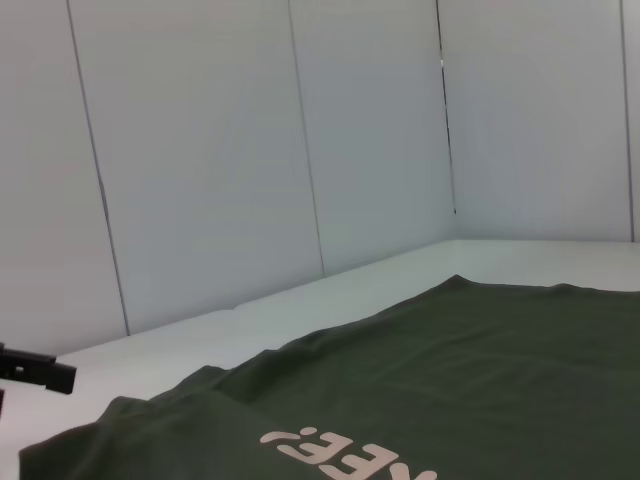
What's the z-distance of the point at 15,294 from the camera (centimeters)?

~80.4 centimeters

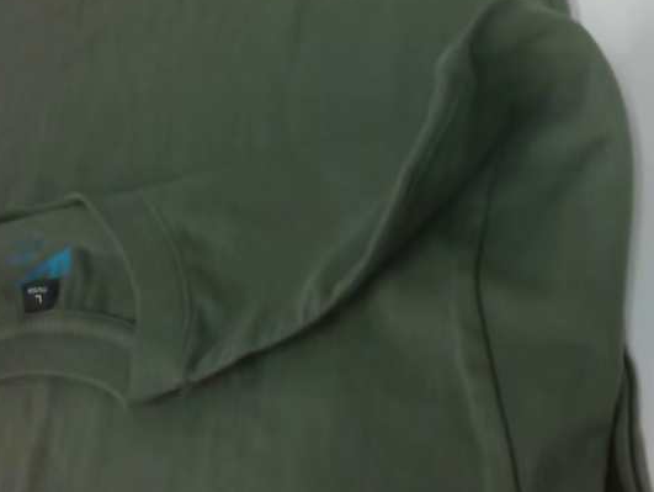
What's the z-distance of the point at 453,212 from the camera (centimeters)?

~25.5 centimeters

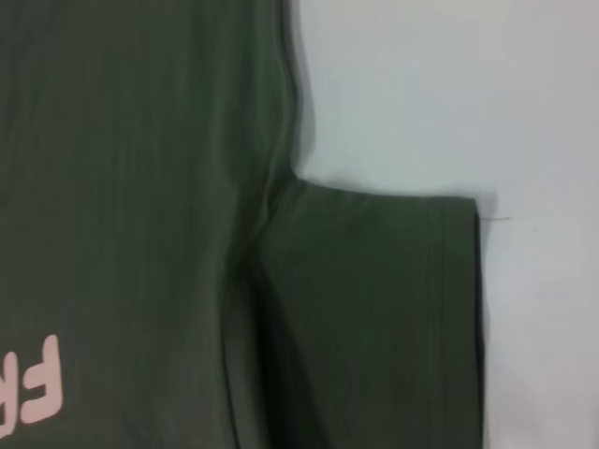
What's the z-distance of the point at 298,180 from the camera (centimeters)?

~28.3 centimeters

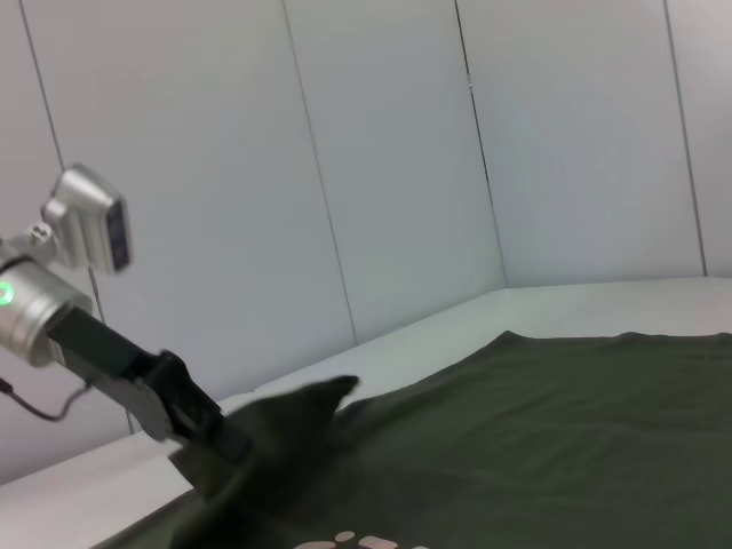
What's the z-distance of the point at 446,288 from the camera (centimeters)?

~126.5 centimeters

